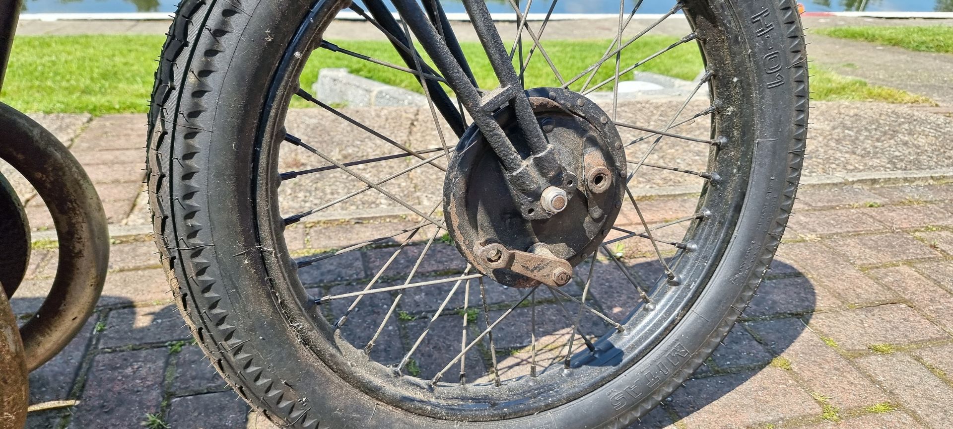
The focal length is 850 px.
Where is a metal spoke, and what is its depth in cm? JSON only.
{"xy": [396, 287], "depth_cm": 76.3}
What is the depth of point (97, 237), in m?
0.912
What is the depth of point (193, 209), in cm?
66.6
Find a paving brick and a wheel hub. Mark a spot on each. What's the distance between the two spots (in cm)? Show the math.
Paving brick: at (876, 326), depth ≈ 111.7 cm
Wheel hub: at (572, 210), depth ≈ 80.3 cm
Difference across the image ≈ 46.3 cm
Depth difference = 111.7 - 80.3 = 31.4 cm
Total distance = √(difference across the image² + depth difference²) = √(46.3² + 31.4²) = 55.9 cm
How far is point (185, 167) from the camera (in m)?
0.656
